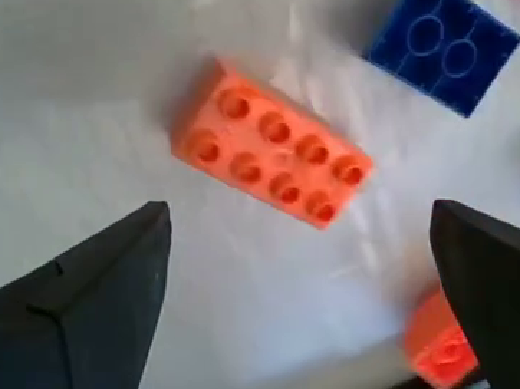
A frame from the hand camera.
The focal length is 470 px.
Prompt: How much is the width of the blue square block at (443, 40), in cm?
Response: 3.1 cm

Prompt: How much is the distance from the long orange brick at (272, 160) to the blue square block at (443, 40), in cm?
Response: 6.7 cm or so.

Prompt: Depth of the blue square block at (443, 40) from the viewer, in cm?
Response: It's roughly 15.0 cm from the lens.

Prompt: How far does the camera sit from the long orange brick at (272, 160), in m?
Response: Estimated at 0.154 m.

